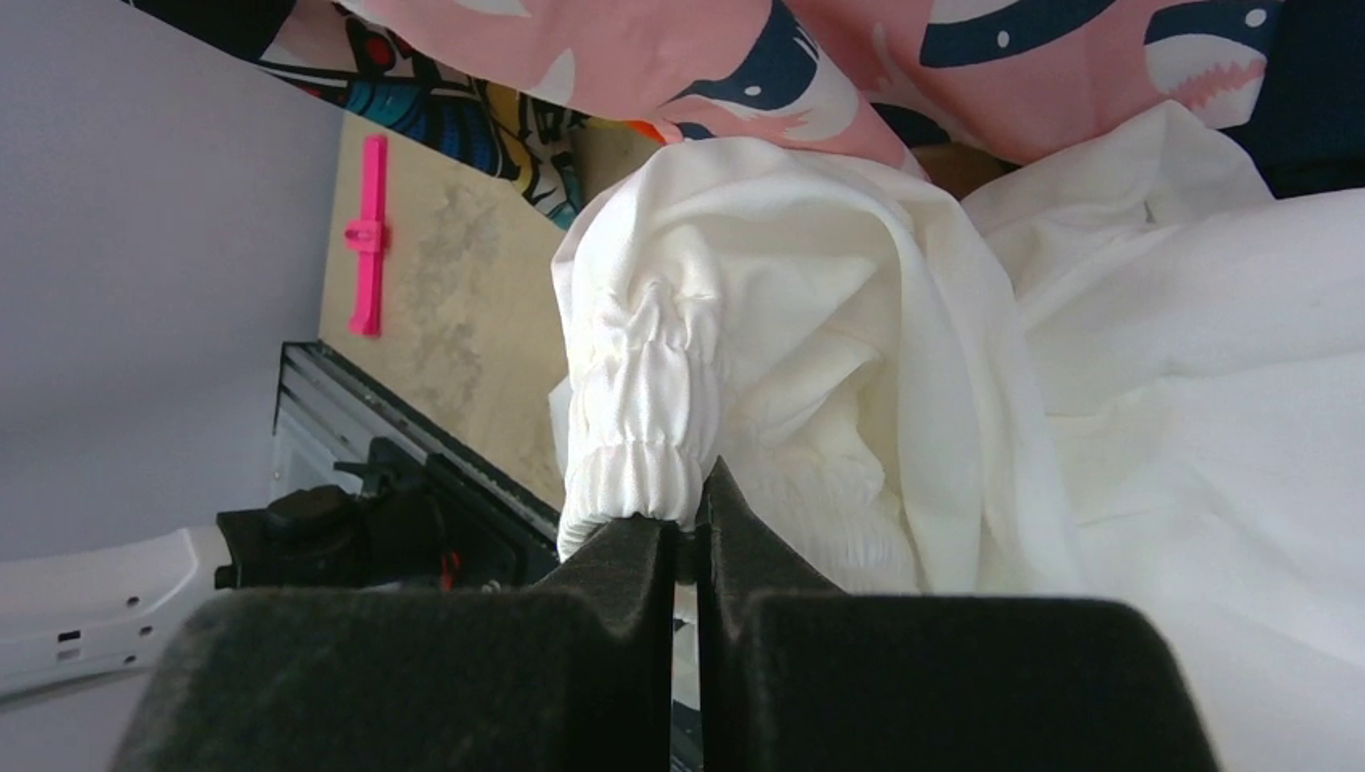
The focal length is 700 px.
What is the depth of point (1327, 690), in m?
0.202
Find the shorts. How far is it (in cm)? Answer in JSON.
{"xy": [870, 370], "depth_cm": 17.1}
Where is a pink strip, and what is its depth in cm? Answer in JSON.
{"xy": [371, 234], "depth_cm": 55.1}
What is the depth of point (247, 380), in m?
0.665
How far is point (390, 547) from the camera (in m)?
0.464
